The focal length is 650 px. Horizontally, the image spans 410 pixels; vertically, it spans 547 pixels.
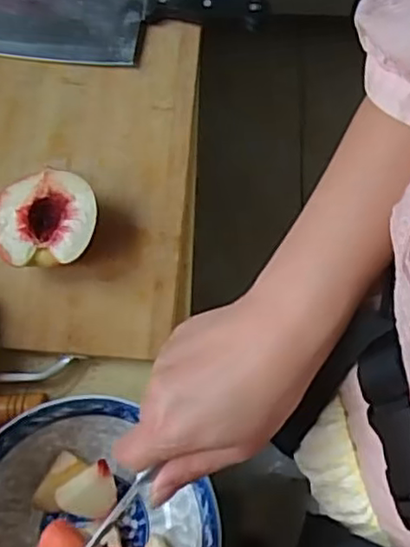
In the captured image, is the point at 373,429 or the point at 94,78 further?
the point at 94,78

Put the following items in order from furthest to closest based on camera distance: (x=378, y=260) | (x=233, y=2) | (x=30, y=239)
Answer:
(x=233, y=2) > (x=30, y=239) > (x=378, y=260)

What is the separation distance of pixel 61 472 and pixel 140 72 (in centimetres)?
31.5

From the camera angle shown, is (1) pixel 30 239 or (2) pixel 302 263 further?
(1) pixel 30 239

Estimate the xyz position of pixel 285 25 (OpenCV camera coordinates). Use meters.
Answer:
(0.144, -0.441, 1.112)

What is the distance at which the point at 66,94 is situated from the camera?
531mm

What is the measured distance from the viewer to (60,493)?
45.6 cm

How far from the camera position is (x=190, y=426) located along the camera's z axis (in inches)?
13.64

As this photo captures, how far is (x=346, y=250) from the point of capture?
0.336m

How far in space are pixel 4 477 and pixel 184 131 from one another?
0.953 ft

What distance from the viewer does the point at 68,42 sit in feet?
1.750

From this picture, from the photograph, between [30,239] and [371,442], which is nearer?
[371,442]

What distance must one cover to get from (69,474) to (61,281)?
136 millimetres

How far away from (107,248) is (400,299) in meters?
0.290

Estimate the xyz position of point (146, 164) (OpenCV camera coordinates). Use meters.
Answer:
(-0.049, -0.090, 0.529)

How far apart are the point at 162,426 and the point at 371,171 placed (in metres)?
0.171

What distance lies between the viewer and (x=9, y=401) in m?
0.485

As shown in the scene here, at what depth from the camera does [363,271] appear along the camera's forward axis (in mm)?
337

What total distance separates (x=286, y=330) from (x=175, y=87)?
0.277 meters

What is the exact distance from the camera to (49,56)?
1.727 feet

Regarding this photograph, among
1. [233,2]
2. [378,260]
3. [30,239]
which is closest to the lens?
[378,260]

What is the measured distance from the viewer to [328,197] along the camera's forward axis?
1.131 ft

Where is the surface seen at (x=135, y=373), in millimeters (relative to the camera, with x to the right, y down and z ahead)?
(-53, 74, 508)
